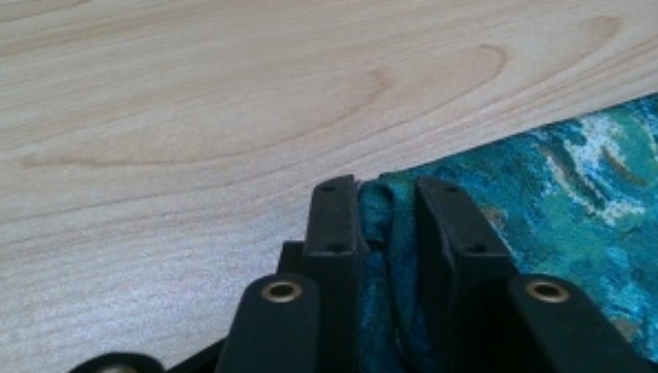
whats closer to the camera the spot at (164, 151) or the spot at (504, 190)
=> spot at (504, 190)
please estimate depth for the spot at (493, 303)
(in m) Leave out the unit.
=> 0.071
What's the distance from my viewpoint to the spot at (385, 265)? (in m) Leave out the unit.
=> 0.090
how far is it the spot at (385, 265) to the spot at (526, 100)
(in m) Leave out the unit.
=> 0.085
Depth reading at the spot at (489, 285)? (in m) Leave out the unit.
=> 0.072
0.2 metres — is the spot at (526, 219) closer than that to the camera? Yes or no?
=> yes
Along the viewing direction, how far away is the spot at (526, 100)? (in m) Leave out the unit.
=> 0.145
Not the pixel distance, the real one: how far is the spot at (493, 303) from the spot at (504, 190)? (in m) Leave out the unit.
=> 0.035
